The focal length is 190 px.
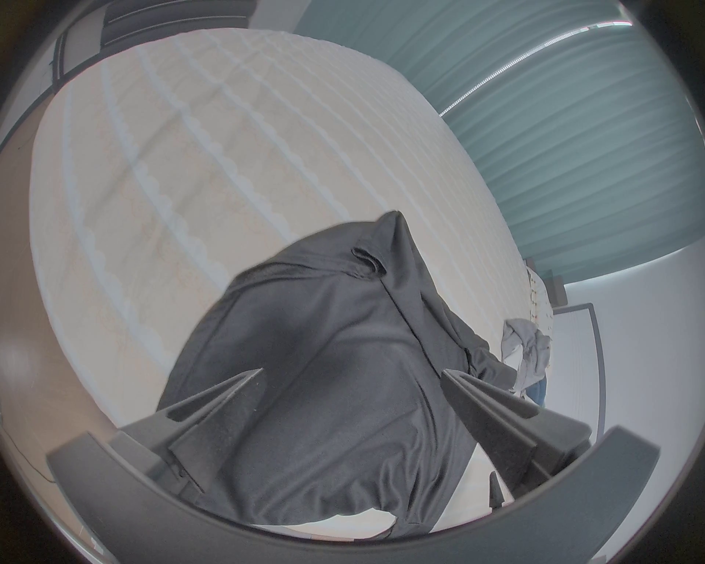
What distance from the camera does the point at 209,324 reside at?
12.4cm

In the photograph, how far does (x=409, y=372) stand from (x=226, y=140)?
35.5 centimetres

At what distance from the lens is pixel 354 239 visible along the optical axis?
8.61 inches

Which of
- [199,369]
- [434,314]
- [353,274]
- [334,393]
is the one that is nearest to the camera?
[199,369]

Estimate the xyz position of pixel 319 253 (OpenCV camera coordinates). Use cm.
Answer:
(-3.3, -2.9, 19.0)

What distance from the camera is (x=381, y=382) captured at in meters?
0.20

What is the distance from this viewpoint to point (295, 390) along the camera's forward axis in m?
0.15

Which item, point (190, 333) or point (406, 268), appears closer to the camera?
point (190, 333)

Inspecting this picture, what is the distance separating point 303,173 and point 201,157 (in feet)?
0.38

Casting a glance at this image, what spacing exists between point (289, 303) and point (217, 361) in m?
0.08

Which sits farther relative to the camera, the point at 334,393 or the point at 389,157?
the point at 389,157

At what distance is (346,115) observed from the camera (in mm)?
288

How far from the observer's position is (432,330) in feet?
0.86

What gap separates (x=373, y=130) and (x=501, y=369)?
54.3cm

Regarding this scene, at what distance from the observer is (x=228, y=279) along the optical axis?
14.3 cm

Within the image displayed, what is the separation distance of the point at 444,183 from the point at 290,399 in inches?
22.53

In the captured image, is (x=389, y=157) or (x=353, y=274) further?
(x=389, y=157)

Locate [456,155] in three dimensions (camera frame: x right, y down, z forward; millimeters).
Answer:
(452, -539, 660)

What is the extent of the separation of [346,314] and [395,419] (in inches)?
5.77

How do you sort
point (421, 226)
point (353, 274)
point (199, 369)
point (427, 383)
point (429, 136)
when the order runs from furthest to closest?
1. point (429, 136)
2. point (421, 226)
3. point (427, 383)
4. point (353, 274)
5. point (199, 369)

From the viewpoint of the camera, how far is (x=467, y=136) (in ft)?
3.25

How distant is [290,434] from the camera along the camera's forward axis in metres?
0.14

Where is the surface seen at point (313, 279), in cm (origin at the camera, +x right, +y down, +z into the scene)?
(-3.6, -0.2, 18.1)
